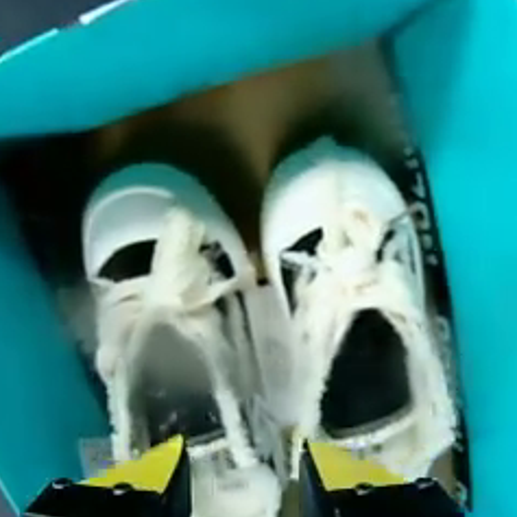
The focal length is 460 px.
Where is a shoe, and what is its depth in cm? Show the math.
Position in the image: (166, 262)
Edges: (96, 364), (250, 345)
Span in the image = √((250 − 96)² + (364 − 345)²) = 155 px
True span ≈ 8.6 cm
Distance = focal length × true span / span in the image = 460 × 8.6 / 155 = 25.5 cm
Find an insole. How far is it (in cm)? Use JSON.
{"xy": [369, 389], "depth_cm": 24.2}
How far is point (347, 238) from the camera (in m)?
0.23
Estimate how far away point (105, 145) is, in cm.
29.4
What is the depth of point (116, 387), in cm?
23.3
